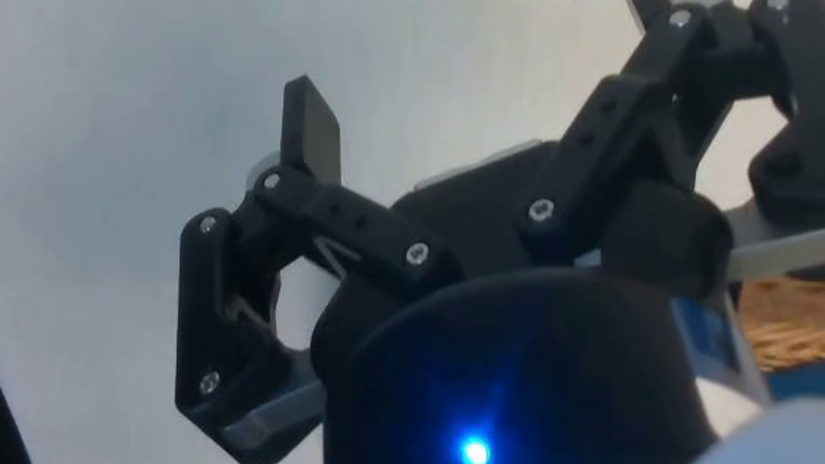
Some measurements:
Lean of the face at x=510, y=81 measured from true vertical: 90 degrees
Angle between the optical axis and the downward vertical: 43 degrees
